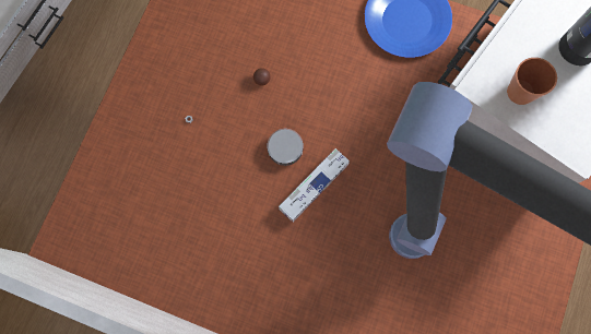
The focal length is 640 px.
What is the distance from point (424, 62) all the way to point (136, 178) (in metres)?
0.76

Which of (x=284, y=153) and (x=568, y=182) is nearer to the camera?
(x=568, y=182)

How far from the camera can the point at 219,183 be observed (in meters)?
1.52

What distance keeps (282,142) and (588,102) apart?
652 millimetres

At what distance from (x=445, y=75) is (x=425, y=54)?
0.09 meters

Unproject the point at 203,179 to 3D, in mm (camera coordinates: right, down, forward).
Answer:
(-219, 30, 1528)

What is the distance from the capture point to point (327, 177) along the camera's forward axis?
1.49 meters

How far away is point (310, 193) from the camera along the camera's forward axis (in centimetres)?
148.0

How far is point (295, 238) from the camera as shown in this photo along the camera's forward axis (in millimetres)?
1496

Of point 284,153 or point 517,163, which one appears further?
point 284,153

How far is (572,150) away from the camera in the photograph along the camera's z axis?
1229 millimetres

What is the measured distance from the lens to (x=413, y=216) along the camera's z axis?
3.786 ft

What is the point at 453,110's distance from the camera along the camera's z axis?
0.76 m

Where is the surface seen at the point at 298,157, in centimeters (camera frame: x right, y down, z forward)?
(0.7, -2.2, 151.4)

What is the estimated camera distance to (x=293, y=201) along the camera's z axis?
1.48 m

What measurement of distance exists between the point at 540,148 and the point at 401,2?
580mm
